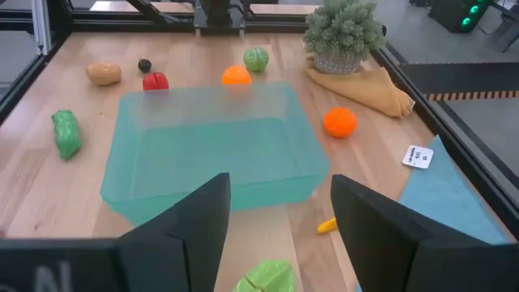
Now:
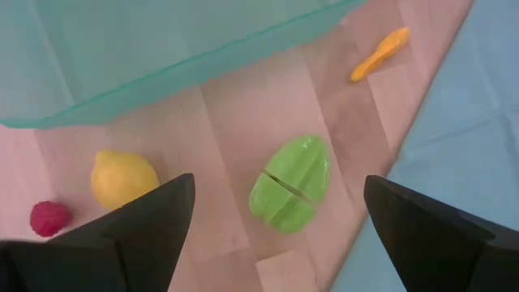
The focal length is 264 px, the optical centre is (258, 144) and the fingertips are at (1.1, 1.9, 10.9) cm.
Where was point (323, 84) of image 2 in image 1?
[298, 233]
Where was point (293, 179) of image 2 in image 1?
[262, 283]
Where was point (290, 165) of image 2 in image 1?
[263, 275]
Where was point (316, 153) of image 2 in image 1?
[283, 270]
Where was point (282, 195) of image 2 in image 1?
out of view
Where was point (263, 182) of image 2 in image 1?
[242, 283]
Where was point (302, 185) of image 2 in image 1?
[270, 288]
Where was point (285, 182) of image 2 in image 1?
[256, 285]
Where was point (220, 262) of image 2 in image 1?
out of view
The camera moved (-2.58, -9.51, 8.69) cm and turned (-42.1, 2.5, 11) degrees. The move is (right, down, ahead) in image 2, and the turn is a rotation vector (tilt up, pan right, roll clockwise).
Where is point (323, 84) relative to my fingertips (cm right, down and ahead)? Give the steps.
In image 1: (298, 233)
Lens distortion: small
Corrected for the turn = (298, 233) rotated by (42.1, -2.5, -11) degrees = (284, 22)
Disparity in y = 22 - 84 = -62 px
Pixels from centre = 22 - 144 = -122 px
Depth = (focal length · move down - pixels from centre · move ahead) / disparity = (264 · (-9.51) - (-122) · 8.69) / (-62) = (-2510.64 - (-1060.18)) / (-62) = -1450.46 / (-62) = 23.4 cm
Right of the camera = (x - centre x) · depth / focal length = (323 - 258) · 23.4 / 264 = 5.8 cm
Down from the camera = (y - centre y) · depth / focal length = (84 - 144) · 23.4 / 264 = -5.3 cm
From the fingertips = (right, down, depth) - fingertips = (5.8, -5.3, 23.4) - (1.1, 1.9, 10.9) = (4.7, -7.2, 12.5) cm
Between the fingers? no
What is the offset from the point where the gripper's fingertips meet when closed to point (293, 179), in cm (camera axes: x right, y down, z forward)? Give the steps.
In image 1: (262, 283)
Lens distortion: small
Corrected for the turn = (262, 283) rotated by (42.1, -2.5, -11) degrees = (256, 76)
Disparity in y = 76 - 179 = -103 px
Pixels from centre = 76 - 144 = -68 px
Depth = (focal length · move down - pixels from centre · move ahead) / disparity = (264 · (-9.51) - (-68) · 8.69) / (-103) = (-2510.64 - (-590.92)) / (-103) = -1919.72 / (-103) = 18.6 cm
Right of the camera = (x - centre x) · depth / focal length = (293 - 258) · 18.6 / 264 = 2.5 cm
Down from the camera = (y - centre y) · depth / focal length = (179 - 144) · 18.6 / 264 = 2.5 cm
From the fingertips = (right, down, depth) - fingertips = (2.5, 2.5, 18.6) - (1.1, 1.9, 10.9) = (1.4, 0.6, 7.7) cm
Between the fingers? no
